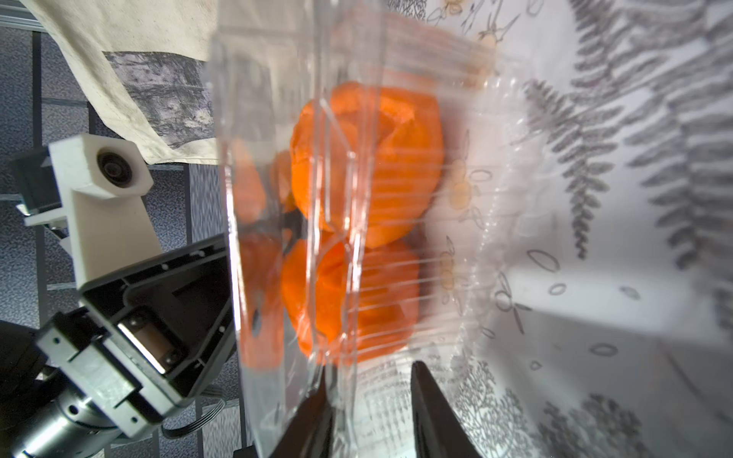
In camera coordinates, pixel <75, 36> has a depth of twenty-five centimetres.
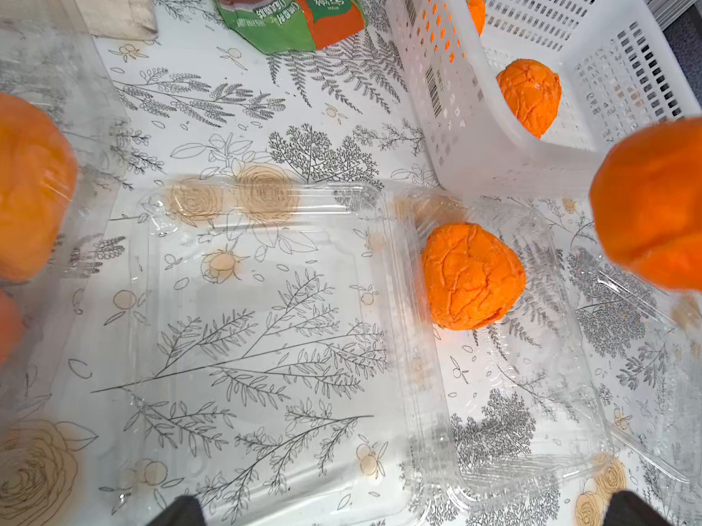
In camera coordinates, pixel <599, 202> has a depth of nineteen centimetres.
